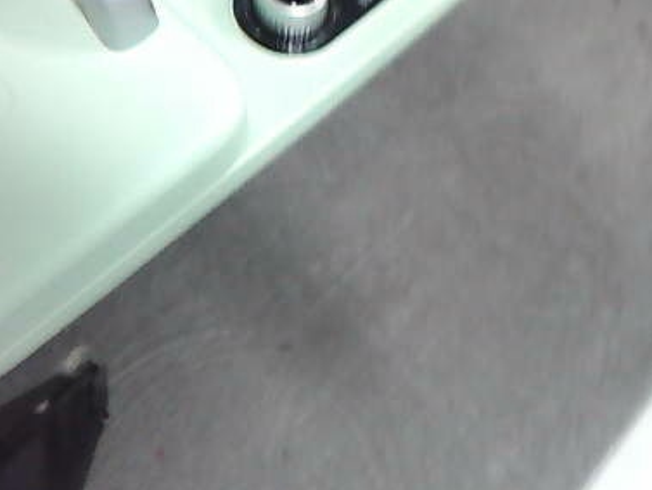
the surface at (x=450, y=135) further than 87 cm from cam Answer: No
Estimate the distance from the camera to the surface at (x=237, y=222). Measure in centimetres. Roughly is fine. Answer: 38
Estimate how far from the lens the surface at (x=258, y=89) is. Measure in centimetres. Roughly is fine. Answer: 34
Okay, the surface at (x=127, y=284) versus the surface at (x=21, y=198): which one's closer to the camera? Answer: surface at (x=21, y=198)
